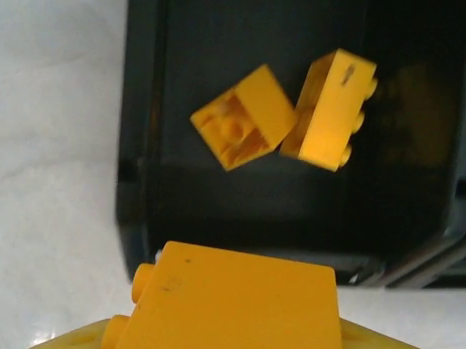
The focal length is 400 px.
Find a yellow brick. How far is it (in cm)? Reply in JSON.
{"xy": [229, 347], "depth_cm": 6.2}
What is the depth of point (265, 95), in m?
0.175
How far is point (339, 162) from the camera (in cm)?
17.3
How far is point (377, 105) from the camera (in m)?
0.179
